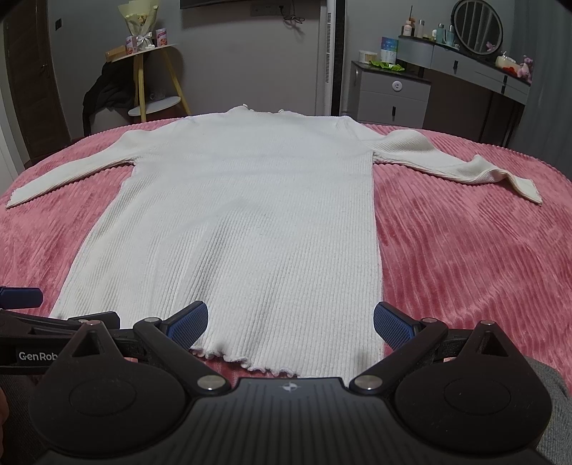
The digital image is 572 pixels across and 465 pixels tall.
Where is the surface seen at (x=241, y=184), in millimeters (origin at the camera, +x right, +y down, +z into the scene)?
(-62, -72, 336)

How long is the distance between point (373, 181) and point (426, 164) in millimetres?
128

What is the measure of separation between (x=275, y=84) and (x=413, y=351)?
192.2cm

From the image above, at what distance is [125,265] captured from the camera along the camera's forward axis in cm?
24.0

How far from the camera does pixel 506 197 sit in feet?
1.171

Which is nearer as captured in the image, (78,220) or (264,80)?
(78,220)

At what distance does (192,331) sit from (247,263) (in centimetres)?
13.2

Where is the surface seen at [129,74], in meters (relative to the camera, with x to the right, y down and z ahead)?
(-1.109, -1.146, 1.326)

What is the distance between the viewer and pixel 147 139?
0.453m

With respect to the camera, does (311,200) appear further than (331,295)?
Yes

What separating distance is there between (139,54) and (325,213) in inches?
67.03

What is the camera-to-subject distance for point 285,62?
150.9 cm

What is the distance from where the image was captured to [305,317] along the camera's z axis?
205mm

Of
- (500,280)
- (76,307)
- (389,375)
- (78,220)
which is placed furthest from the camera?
(78,220)

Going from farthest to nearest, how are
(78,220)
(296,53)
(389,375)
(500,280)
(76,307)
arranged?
(296,53), (78,220), (500,280), (76,307), (389,375)

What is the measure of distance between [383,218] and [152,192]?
11.89 inches

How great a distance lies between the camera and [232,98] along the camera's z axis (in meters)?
1.700

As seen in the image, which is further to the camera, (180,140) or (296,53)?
(296,53)

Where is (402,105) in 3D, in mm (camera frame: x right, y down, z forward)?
(616, -736, 1226)

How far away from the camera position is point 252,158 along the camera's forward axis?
0.387 meters

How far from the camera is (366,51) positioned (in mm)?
1301

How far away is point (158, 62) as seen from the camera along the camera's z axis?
1.422 m
